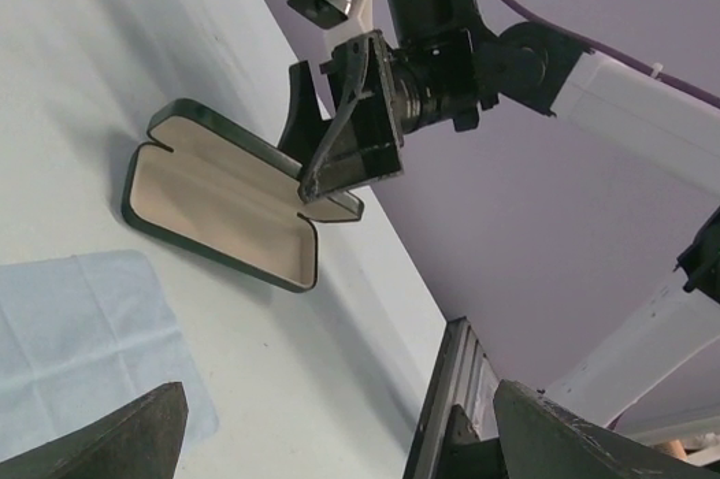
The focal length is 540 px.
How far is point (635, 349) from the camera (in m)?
0.493
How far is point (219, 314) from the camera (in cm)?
40.2
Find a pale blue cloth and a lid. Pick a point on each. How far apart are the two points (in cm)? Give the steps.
Pale blue cloth: pixel (55, 344), depth ≈ 28.5 cm
Lid: pixel (210, 190), depth ≈ 42.3 cm
Offset in the image plane ≈ 12.4 cm
Depth offset = 42.3 - 28.5 = 13.8 cm
Total distance = √(offset in the image plane² + depth offset²) = √(12.4² + 13.8²) = 18.6 cm
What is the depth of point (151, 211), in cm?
37.7
